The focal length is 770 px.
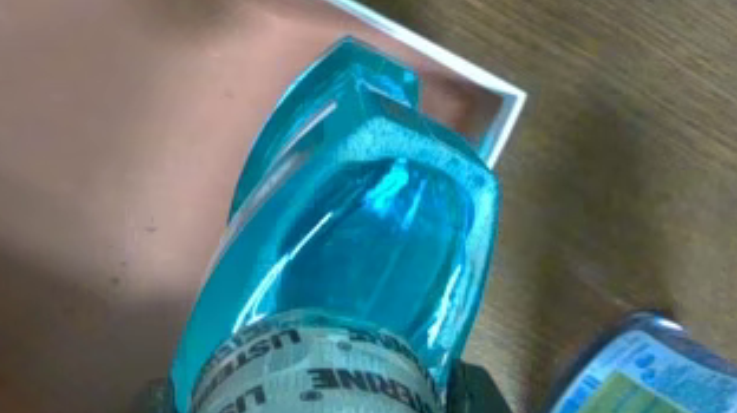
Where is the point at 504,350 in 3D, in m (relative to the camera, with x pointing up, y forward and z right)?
(-0.061, 0.348, 0.057)

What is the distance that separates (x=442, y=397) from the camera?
9.1 cm

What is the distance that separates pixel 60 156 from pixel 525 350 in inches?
8.49

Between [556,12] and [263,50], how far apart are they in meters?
0.13

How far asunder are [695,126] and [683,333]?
9.0cm

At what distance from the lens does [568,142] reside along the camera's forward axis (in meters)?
0.34

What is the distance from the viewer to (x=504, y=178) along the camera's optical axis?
0.34 meters

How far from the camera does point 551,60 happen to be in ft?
1.11

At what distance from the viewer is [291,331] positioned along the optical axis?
3.38 inches

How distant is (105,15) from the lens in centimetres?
30.2

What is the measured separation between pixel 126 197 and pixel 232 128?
53 millimetres

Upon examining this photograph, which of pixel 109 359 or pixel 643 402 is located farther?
pixel 109 359

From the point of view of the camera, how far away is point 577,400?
32.8 centimetres

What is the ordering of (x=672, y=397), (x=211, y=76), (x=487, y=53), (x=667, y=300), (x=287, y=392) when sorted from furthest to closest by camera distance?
(x=667, y=300)
(x=487, y=53)
(x=211, y=76)
(x=672, y=397)
(x=287, y=392)

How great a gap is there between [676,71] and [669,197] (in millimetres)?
55

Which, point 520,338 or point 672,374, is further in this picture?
point 520,338

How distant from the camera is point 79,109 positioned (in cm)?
30.4

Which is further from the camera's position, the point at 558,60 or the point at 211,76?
the point at 558,60

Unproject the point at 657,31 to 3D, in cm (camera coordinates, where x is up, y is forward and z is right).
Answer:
(7.7, 34.5, 12.4)

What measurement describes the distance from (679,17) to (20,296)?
307 mm

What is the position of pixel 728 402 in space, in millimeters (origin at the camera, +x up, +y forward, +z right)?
(-62, 270, 115)

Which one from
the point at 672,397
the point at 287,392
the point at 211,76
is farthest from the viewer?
the point at 211,76

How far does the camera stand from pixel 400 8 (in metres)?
0.32
